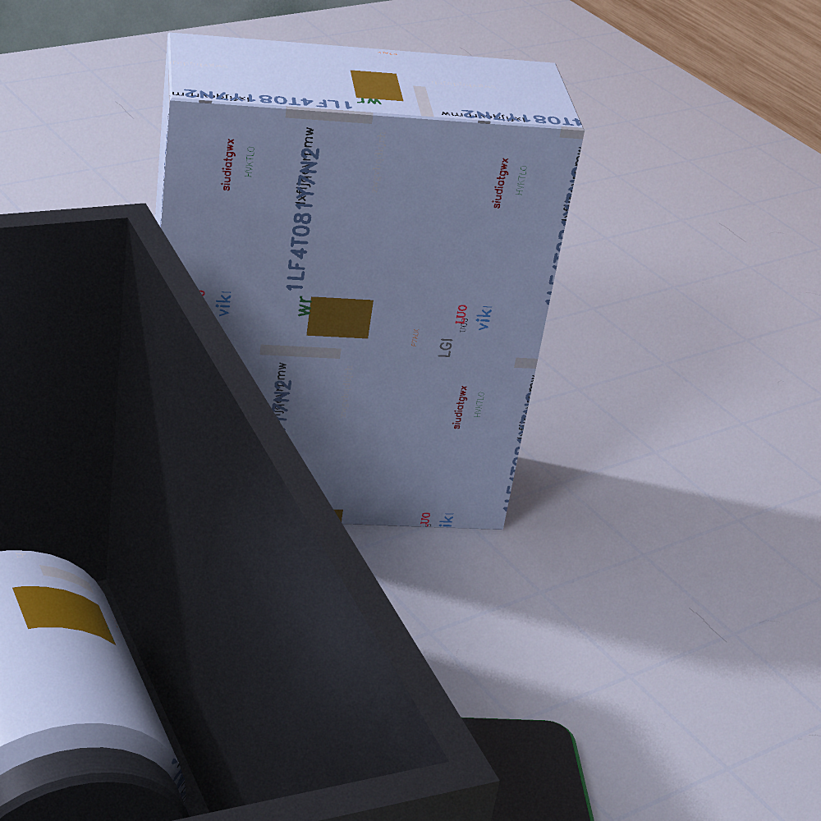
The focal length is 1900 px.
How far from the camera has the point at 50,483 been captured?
2.397 ft

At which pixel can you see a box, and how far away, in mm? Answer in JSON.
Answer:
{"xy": [375, 254], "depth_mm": 750}

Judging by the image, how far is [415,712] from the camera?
48.8 centimetres

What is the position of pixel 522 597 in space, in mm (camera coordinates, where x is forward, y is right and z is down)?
(801, 47, 79)

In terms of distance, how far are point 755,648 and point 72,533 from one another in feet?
0.939

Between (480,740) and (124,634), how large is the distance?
5.76 inches

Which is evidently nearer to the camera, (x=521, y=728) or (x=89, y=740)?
(x=89, y=740)

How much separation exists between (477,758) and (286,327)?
32.2 centimetres

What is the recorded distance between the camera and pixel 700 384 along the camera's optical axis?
0.963 meters

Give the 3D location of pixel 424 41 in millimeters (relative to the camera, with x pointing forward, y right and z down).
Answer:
(1281, 9, -249)

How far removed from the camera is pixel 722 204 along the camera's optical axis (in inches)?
44.78

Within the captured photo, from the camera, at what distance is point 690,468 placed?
2.949ft

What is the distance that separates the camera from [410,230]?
74.6cm

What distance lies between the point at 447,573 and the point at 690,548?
0.116 meters

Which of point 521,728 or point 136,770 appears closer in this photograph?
point 136,770

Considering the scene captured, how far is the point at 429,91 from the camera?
29.08 inches

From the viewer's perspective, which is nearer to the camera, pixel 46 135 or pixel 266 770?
pixel 266 770

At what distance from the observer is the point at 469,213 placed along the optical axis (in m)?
0.745
